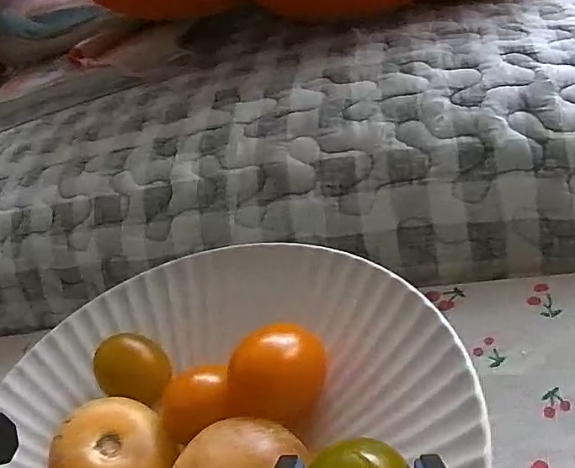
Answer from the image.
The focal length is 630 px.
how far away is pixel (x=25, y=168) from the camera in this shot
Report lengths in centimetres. about 37 centimetres
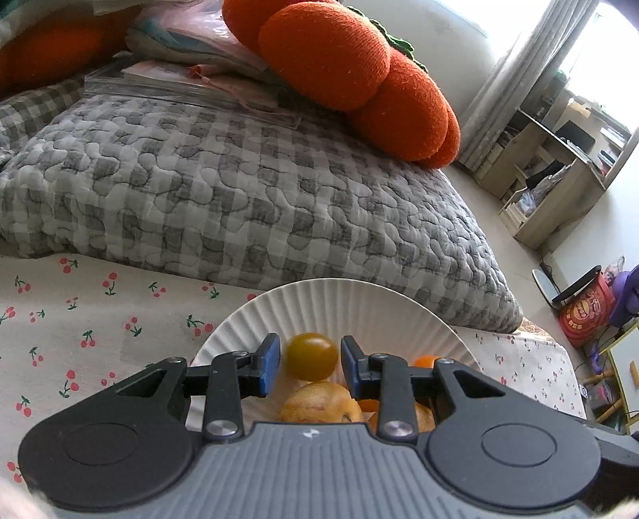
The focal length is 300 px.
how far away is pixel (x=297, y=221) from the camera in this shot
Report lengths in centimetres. about 21 centimetres
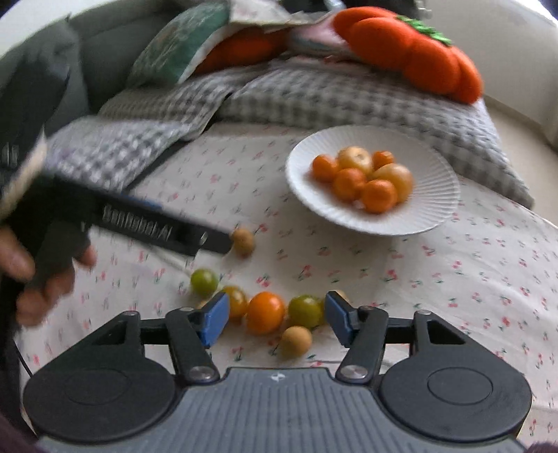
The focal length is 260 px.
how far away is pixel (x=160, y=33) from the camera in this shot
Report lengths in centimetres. about 48 centimetres
